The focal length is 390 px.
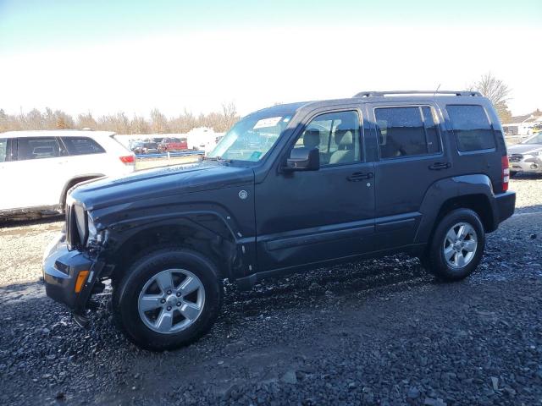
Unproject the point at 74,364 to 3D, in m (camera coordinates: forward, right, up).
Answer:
(3.03, -1.52, -1.25)

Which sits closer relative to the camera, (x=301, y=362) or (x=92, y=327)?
(x=301, y=362)

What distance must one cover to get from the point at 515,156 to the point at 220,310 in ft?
39.1

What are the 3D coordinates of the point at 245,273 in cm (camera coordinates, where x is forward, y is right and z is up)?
(342, -23, -62)

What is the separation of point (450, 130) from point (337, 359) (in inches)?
110

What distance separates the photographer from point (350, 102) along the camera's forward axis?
3.91m

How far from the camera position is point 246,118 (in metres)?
4.59

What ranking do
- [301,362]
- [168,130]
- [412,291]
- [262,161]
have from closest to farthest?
[301,362] → [262,161] → [412,291] → [168,130]

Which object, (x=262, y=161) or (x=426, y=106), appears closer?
(x=262, y=161)

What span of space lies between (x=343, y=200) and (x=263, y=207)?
826 millimetres

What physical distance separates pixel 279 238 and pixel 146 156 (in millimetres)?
25340

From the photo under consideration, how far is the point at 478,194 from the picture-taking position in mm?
4395

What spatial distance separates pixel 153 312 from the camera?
3.14m

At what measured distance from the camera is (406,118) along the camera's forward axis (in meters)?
4.12

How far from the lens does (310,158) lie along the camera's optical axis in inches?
131

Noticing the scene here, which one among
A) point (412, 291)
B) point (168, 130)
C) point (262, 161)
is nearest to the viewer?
point (262, 161)

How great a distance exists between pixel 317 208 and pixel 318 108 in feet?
3.19

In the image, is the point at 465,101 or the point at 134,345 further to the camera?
the point at 465,101

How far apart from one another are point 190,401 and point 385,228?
2.41m

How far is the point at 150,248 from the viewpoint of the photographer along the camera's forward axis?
3135mm

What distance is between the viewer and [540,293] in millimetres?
3898

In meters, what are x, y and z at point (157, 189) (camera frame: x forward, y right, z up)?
(3.09, -0.90, 0.11)

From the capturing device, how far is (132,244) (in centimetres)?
313
